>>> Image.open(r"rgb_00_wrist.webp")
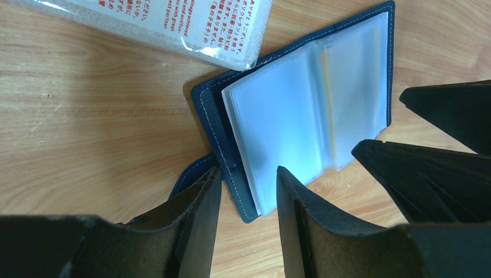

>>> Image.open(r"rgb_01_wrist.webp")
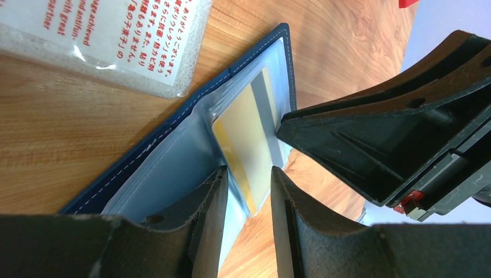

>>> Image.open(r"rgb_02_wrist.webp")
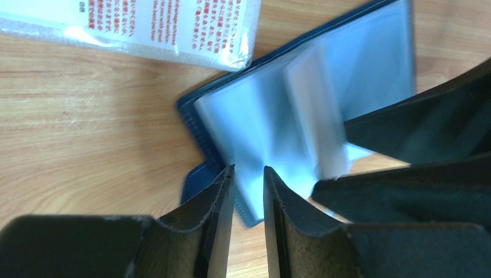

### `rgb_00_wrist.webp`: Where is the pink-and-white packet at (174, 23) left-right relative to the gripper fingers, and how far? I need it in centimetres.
left by 2.5 centimeters

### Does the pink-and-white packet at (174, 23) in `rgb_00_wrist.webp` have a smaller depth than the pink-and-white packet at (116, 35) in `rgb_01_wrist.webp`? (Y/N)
N

